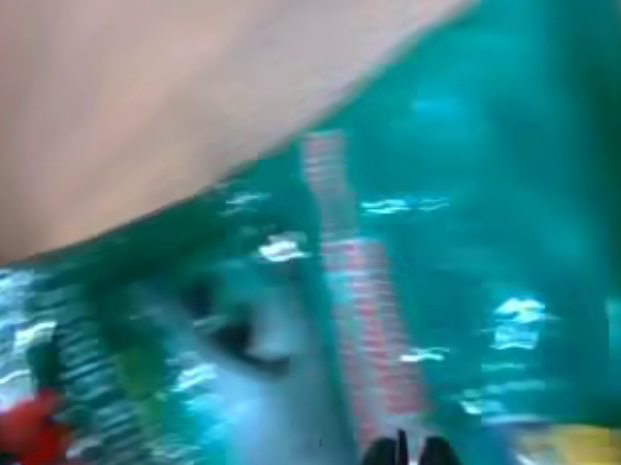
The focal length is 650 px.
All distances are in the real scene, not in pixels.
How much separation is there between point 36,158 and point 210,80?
29.4cm

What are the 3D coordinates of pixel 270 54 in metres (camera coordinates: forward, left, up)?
(0.203, 0.011, 0.055)

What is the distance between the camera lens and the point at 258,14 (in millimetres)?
208

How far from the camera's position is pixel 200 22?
9.64 inches

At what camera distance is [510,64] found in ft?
0.37

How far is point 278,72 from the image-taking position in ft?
0.65

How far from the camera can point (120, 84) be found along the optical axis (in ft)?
1.07

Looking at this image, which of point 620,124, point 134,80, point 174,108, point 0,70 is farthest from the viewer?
point 0,70

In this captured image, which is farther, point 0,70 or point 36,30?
point 0,70

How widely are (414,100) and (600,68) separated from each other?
0.04 meters

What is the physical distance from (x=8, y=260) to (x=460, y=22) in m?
0.56

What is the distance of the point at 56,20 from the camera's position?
421mm

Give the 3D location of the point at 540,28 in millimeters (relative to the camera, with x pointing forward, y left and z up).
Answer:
(107, -40, 35)

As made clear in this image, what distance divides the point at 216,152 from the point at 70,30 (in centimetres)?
20.7

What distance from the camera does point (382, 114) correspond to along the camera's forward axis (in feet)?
0.46

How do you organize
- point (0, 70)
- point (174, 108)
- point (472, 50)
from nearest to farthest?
point (472, 50) → point (174, 108) → point (0, 70)

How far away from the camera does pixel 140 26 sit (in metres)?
0.30

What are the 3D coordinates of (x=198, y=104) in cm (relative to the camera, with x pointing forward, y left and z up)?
(25.0, 4.0, 4.8)

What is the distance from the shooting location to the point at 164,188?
0.28m

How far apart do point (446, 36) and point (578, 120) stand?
0.04 metres

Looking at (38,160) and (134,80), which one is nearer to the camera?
(134,80)

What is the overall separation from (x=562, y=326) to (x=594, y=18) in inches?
2.04

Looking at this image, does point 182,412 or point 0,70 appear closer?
point 182,412
